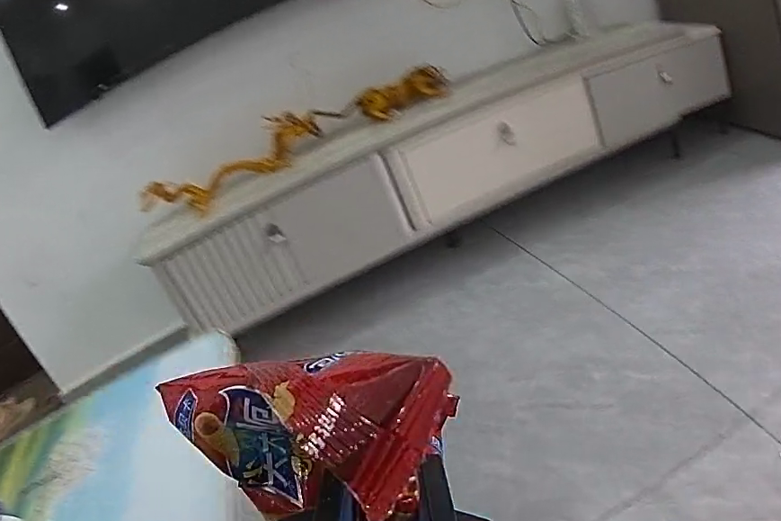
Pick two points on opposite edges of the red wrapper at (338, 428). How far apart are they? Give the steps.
True span ≈ 4.8 cm
Edges: (259, 508), (411, 356)
Apparent span = √((411 − 259)² + (508 − 356)²) = 215 px
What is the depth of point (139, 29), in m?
1.189
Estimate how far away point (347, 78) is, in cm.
144.9
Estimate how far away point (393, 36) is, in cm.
142.8
